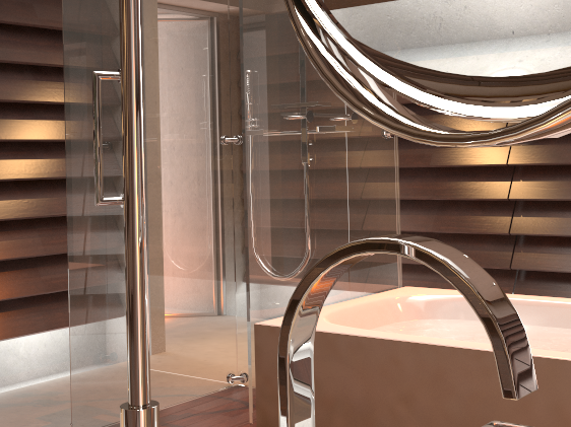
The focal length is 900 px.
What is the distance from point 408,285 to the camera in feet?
17.6

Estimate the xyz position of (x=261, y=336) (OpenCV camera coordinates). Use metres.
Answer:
(-0.07, 0.38, 2.85)

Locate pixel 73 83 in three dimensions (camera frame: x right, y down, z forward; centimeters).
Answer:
(-76, -47, 324)

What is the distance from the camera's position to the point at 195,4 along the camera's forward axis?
3895 mm

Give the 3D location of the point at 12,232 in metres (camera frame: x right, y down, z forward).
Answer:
(-1.33, 0.09, 4.48)

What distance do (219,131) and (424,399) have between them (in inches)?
74.6

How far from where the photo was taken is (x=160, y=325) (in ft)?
12.4

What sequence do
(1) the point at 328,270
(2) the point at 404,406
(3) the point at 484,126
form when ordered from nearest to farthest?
(1) the point at 328,270 < (2) the point at 404,406 < (3) the point at 484,126

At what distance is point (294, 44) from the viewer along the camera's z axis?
302cm

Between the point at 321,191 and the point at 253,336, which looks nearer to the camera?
the point at 253,336

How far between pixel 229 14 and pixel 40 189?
136 cm

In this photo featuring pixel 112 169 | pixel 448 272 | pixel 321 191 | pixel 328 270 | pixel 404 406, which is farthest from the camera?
pixel 321 191

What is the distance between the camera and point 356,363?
2629mm

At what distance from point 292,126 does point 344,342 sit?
779mm

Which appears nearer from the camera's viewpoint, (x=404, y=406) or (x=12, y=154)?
(x=404, y=406)

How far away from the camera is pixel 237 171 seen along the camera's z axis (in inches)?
160

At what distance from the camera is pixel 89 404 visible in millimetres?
3183

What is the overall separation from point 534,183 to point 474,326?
6.24 ft

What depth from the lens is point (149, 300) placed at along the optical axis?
3736 mm

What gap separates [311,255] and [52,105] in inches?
84.1

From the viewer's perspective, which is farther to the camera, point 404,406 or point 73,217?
point 73,217

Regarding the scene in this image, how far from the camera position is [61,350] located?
486 centimetres
